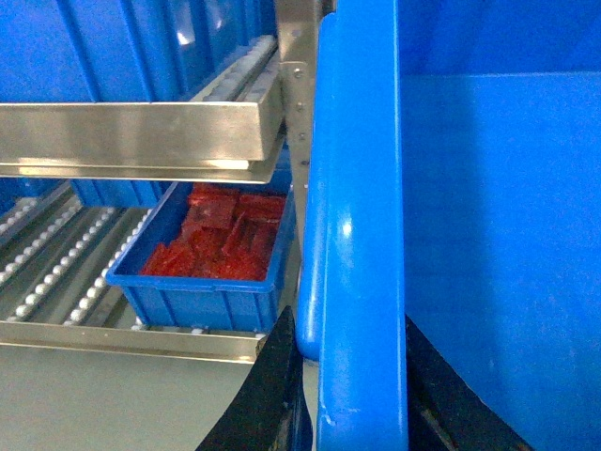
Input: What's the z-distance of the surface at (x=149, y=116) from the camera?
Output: 45.2 cm.
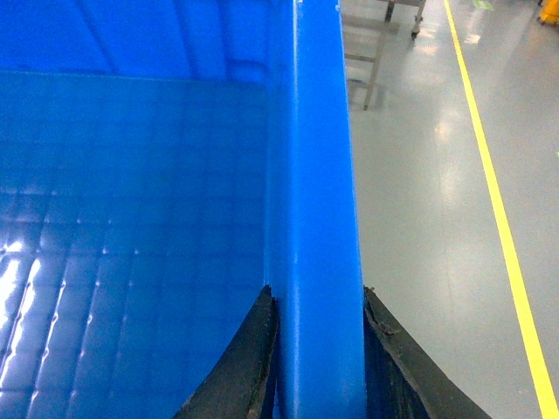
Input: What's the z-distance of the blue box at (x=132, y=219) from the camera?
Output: 23.8 cm.
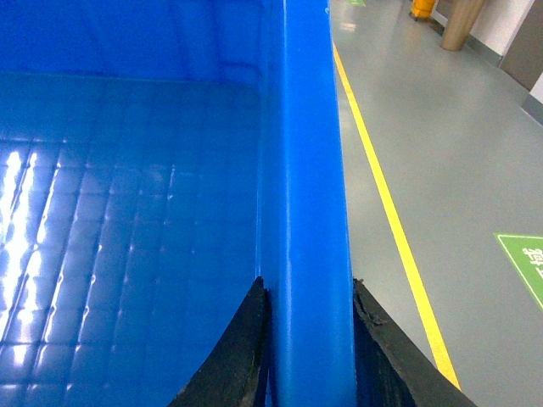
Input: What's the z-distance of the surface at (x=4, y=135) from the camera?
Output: 25.5 cm.
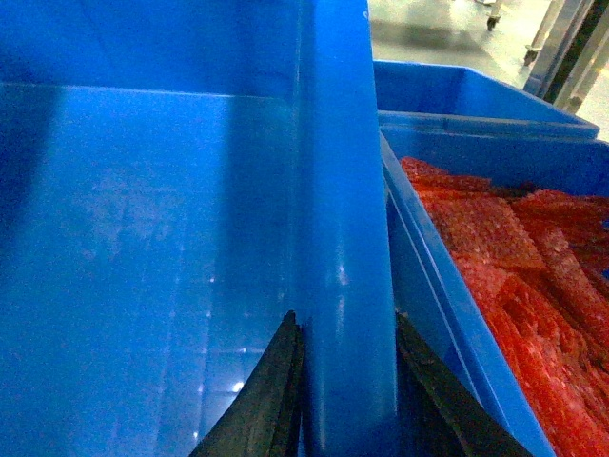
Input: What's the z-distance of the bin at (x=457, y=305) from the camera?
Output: 22.2 cm.
